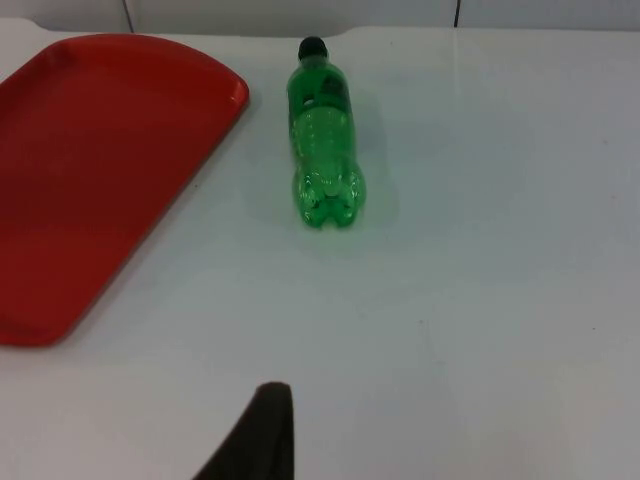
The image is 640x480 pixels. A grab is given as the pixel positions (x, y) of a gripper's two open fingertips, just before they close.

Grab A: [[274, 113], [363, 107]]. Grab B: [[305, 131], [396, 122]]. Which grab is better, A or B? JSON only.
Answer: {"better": "A", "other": "finger_hits_object"}

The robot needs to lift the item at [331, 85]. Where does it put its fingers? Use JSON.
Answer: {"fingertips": [[279, 121], [360, 115]]}

